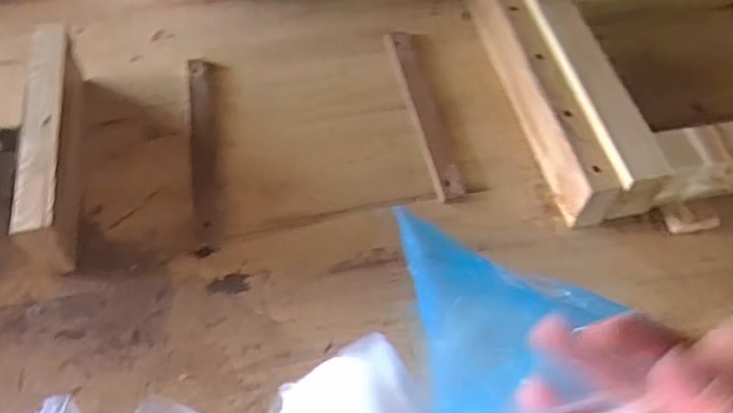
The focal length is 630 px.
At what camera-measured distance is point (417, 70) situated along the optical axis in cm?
72.5

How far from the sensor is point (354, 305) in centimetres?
56.0

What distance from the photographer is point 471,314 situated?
0.429 m

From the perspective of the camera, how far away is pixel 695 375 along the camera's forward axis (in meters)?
0.222

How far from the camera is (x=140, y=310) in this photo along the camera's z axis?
555 millimetres

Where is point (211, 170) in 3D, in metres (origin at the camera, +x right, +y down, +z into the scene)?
(-0.157, -0.037, 0.637)

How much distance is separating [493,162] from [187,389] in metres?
0.366

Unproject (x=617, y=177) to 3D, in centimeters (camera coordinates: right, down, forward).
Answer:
(22.6, -2.6, 56.7)

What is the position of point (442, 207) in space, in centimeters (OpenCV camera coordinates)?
(7.5, 0.1, 61.9)

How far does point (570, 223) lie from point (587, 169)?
63 mm

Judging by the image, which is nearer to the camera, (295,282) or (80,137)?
(295,282)

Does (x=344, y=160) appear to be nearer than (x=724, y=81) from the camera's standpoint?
Yes

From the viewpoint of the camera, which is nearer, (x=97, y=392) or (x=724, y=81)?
(x=97, y=392)

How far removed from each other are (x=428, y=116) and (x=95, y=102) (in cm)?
36.2

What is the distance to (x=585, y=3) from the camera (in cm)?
76.2

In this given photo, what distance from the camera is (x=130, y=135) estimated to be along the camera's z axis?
664 mm

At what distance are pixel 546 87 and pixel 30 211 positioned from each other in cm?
48.6

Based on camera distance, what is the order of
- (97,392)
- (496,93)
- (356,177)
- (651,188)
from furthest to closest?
(496,93), (356,177), (651,188), (97,392)

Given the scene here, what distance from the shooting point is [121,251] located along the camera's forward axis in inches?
23.10

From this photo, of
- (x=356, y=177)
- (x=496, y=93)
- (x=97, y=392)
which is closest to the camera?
(x=97, y=392)

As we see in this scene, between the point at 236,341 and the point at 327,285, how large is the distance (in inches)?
3.67

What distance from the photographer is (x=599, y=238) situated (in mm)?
615

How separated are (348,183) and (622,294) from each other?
0.280 meters
